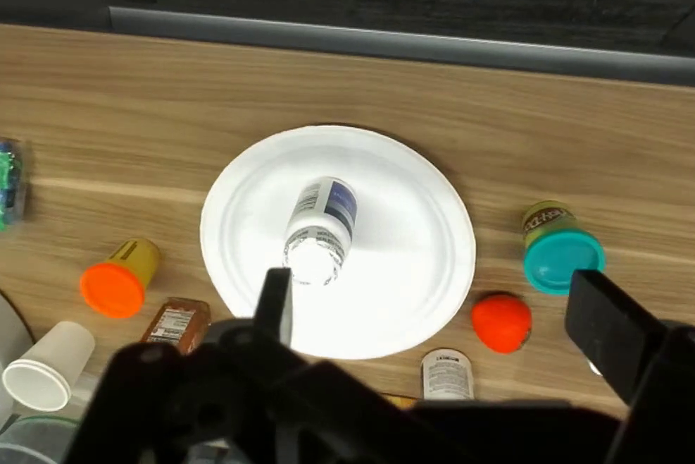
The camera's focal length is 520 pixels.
the white cup_width	5.5 centimetres
the white cup camera range	47.0 centimetres
distance from the white plate at (406,254) to the white cup at (54,364)	33.3 centimetres
